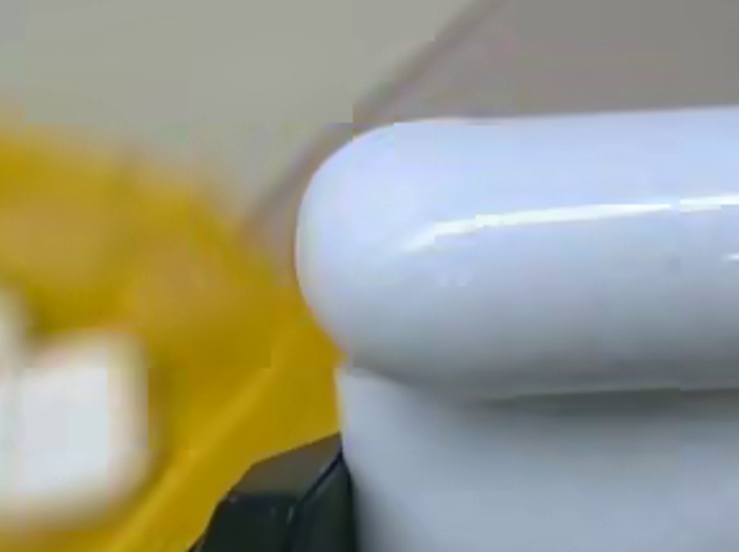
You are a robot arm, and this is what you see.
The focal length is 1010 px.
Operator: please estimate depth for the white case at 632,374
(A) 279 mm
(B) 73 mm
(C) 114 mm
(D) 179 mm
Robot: (B)
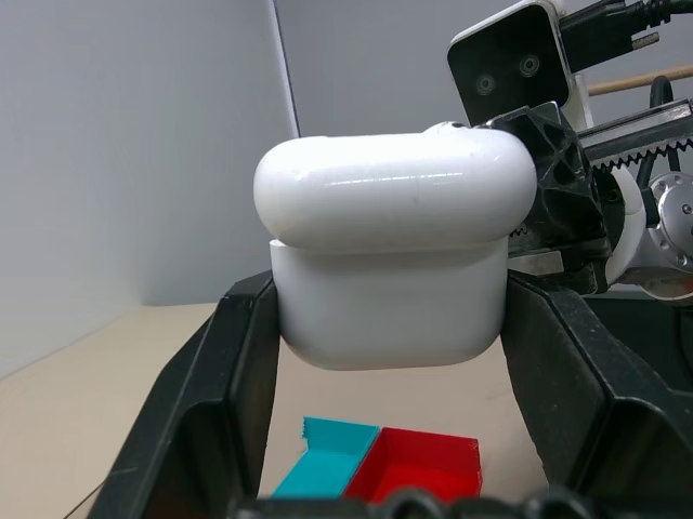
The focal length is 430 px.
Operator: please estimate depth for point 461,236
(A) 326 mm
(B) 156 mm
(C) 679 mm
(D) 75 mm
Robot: (D)
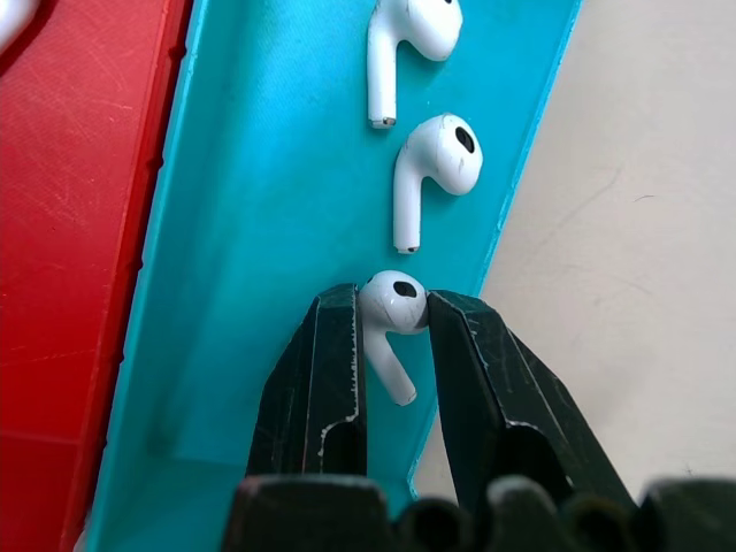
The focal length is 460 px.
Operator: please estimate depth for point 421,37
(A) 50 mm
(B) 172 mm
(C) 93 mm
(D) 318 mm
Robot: (C)
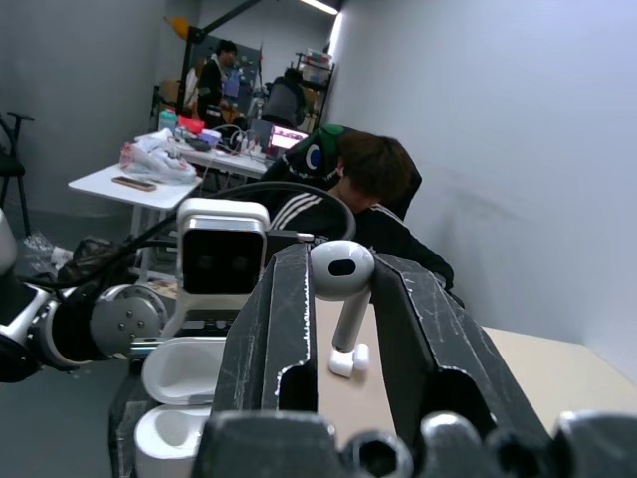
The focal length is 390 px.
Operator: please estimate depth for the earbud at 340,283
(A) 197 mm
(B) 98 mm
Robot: (B)
